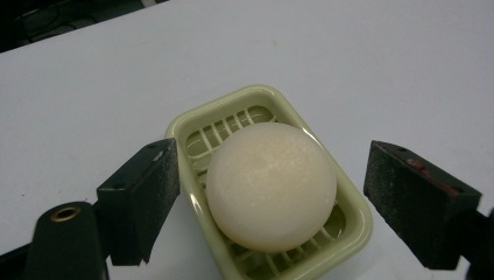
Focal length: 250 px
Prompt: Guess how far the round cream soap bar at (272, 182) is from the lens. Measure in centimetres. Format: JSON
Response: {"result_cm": 12.0}

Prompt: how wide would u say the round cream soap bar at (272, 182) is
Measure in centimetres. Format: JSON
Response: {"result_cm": 6.4}

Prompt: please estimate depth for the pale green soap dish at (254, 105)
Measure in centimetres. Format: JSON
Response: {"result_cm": 18.0}

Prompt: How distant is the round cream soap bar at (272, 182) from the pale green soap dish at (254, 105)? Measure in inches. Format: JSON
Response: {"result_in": 3.0}

